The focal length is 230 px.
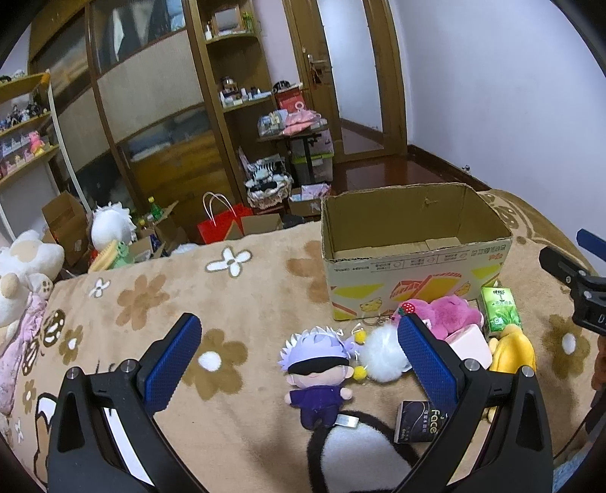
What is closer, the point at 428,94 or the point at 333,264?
the point at 333,264

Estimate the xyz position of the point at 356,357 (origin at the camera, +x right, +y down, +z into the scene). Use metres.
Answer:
(0.065, 0.127, 0.246)

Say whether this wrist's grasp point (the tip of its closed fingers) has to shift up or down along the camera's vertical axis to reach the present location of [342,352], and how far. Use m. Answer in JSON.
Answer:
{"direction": "down", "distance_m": 0.073}

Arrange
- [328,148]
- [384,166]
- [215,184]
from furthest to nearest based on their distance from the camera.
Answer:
[384,166]
[328,148]
[215,184]

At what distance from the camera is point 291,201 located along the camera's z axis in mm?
1273

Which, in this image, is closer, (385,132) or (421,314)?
(421,314)

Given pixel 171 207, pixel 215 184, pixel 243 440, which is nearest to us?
pixel 243 440

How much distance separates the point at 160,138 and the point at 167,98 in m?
0.287

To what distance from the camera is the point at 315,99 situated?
5.162 feet

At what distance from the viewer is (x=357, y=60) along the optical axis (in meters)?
1.432

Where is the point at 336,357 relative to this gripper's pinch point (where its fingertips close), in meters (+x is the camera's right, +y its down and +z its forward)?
(0.036, 0.075, 0.083)

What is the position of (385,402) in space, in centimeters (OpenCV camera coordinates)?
(9.2, 16.7, 20.0)

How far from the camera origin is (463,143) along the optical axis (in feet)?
4.035

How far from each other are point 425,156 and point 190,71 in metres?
1.900

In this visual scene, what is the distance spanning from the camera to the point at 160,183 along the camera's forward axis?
4.175 feet

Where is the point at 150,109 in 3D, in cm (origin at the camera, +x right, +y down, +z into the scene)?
(-82.8, -76.9, 92.9)

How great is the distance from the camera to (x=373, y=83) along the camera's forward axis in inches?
61.52

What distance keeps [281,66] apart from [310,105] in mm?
401

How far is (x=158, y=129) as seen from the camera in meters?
1.103

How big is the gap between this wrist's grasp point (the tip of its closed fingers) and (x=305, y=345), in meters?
0.121

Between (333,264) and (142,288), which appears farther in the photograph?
(142,288)

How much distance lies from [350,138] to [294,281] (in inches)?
74.37

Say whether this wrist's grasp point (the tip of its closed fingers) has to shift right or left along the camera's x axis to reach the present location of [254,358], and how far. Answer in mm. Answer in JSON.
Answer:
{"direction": "left", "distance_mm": 58}

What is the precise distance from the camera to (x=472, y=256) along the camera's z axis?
0.686 ft

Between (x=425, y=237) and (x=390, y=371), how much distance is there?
0.254m

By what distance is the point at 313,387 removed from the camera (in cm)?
20.4

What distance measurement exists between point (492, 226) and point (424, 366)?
28.1 cm
